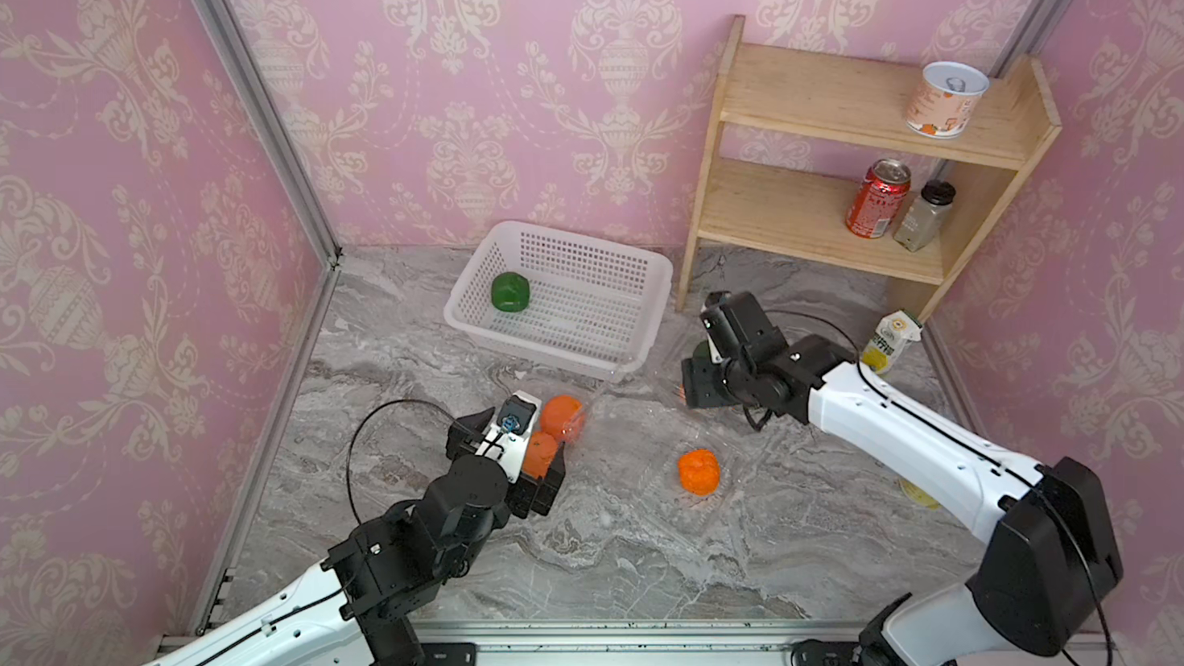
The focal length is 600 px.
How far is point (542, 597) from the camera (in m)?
0.817
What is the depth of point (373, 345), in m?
1.085
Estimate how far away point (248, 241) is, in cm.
98.8
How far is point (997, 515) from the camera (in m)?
0.442
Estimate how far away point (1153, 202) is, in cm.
73.0
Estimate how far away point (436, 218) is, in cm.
120.1
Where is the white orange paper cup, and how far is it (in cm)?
(944, 105), 72.4 cm
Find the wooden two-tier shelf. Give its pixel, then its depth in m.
(860, 106), 0.802 m
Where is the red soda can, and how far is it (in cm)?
(875, 203), 88.5 cm
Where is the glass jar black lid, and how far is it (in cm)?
(920, 231), 89.8 cm
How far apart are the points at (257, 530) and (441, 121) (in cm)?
70.8
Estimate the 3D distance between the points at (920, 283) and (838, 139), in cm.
28.2
